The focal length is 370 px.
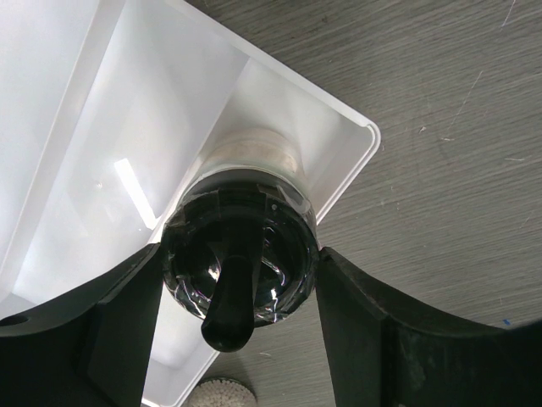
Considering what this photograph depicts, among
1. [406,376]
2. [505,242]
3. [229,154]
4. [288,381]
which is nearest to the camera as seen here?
[406,376]

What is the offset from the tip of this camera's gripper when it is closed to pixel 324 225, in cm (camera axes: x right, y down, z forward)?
(5.2, -0.4, 11.8)

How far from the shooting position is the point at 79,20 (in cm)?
20.9

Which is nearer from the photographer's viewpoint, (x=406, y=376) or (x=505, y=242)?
(x=406, y=376)

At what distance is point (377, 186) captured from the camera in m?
0.256

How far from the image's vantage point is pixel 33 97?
22.5 centimetres

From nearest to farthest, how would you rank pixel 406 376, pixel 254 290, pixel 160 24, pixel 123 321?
pixel 406 376 < pixel 123 321 < pixel 254 290 < pixel 160 24

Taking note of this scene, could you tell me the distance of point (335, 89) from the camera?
231 millimetres

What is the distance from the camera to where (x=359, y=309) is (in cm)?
9.0

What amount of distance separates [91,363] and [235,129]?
0.592 ft

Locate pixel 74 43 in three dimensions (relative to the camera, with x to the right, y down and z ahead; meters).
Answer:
(-0.120, -0.097, 0.214)

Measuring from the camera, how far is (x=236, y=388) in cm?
32.7

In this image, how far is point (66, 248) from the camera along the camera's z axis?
268mm

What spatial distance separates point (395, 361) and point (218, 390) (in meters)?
0.301

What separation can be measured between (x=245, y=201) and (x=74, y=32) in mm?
171

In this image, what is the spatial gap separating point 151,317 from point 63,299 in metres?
0.042

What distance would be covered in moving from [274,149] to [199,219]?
7.0cm

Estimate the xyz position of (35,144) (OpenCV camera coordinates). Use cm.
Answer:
(-16.0, -4.0, 23.7)

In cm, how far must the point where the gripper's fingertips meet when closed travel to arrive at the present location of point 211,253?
1.7

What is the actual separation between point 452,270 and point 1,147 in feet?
1.103

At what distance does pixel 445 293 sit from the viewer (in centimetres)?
29.1

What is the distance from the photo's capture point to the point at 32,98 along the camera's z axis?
0.225m

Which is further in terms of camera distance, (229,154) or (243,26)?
(243,26)

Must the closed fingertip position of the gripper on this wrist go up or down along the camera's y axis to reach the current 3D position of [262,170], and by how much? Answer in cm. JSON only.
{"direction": "up", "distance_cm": 3.3}

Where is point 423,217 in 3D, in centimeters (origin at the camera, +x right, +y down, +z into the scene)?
(10.6, 1.0, 26.6)

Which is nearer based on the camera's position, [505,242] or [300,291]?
[300,291]

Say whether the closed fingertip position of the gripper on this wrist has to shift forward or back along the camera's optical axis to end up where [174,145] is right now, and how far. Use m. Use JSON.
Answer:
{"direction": "forward", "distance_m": 0.091}
